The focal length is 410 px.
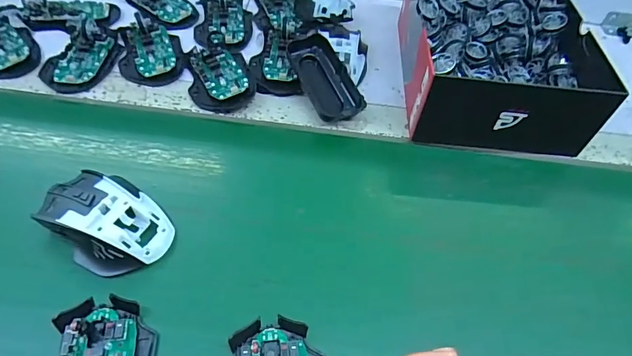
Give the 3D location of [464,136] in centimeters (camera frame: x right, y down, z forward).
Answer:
(15.9, -4.4, 44.4)

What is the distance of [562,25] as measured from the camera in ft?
1.587

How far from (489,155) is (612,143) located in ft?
0.494

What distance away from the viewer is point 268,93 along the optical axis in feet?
1.568

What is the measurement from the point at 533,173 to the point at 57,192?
0.462m

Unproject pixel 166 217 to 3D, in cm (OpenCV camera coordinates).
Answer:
(-13.0, 3.4, 36.0)

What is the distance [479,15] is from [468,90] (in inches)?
5.45

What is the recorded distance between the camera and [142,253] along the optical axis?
33.8 cm

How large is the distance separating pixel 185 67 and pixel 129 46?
0.078 meters

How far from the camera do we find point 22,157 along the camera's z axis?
39.8 centimetres

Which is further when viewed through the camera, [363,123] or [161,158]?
[363,123]

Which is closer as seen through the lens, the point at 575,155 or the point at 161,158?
the point at 161,158

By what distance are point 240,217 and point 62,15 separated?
37.5cm

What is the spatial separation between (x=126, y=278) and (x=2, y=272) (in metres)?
0.103

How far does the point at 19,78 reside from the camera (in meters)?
0.467

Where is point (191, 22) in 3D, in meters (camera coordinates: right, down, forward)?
(-0.169, -0.210, 0.561)

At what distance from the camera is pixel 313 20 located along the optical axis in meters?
0.542

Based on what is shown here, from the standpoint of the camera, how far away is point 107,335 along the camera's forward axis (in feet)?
0.972

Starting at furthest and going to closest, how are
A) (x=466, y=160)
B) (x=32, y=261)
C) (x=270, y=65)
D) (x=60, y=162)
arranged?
1. (x=270, y=65)
2. (x=466, y=160)
3. (x=60, y=162)
4. (x=32, y=261)

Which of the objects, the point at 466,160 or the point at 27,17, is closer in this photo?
the point at 466,160

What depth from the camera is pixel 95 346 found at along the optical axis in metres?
0.293

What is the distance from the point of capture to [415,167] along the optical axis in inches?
17.28

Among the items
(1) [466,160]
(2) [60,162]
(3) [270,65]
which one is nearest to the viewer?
(2) [60,162]
